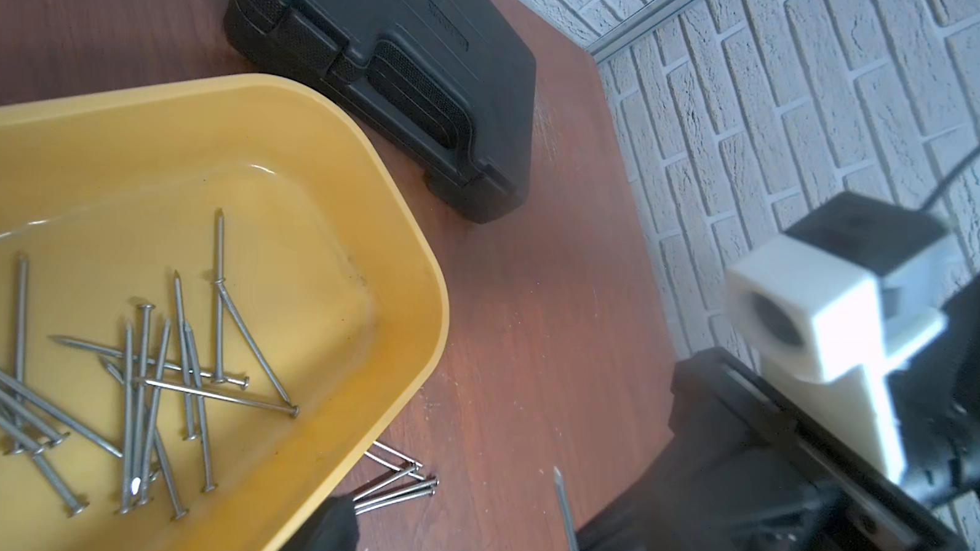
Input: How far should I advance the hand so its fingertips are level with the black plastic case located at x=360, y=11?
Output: 9.3 in from the fingertips.
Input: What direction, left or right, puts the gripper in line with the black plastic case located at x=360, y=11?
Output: The black plastic case located at x=360, y=11? left.
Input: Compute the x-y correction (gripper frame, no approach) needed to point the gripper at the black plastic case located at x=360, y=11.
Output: The gripper should go 3.5 in to the left and 4.2 in up.
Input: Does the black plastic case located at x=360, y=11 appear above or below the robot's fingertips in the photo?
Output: The black plastic case located at x=360, y=11 appears above the robot's fingertips in the photo.
